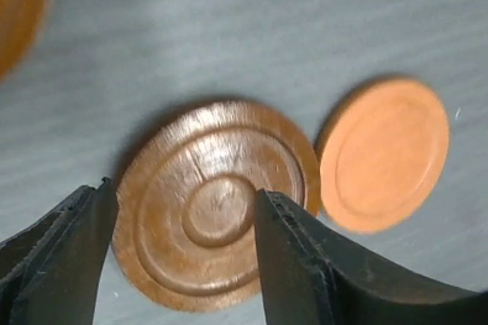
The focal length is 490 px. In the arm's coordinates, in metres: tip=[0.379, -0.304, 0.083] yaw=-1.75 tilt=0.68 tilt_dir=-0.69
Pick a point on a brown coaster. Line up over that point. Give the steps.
Brown coaster: at (184, 232)
Going straight down, the gripper lands at: (123, 137)
Gap right in the picture ≈ 0.026 m
Gap up in the picture ≈ -0.048 m
Picture right, in the arm's axes = (cos(yaw), sin(yaw)) = (cos(-1.75), sin(-1.75)) = (-0.178, -0.984)
Picture up, in the arm's axes = (-sin(yaw), cos(yaw)) = (0.984, -0.178)
Move = gap right · picture right + gap up · picture up = 0.026 · (-0.178, -0.984) + (-0.048) · (0.984, -0.178) = (-0.052, -0.017) m
Goal = tip + move = (0.379, -0.304) + (-0.052, -0.017) = (0.327, -0.321) m
Distance to move = √((-0.052)² + (-0.017)²) = 0.055 m
Lined up before the move (within 0.02 m)? 0.055 ≥ 0.02, so no
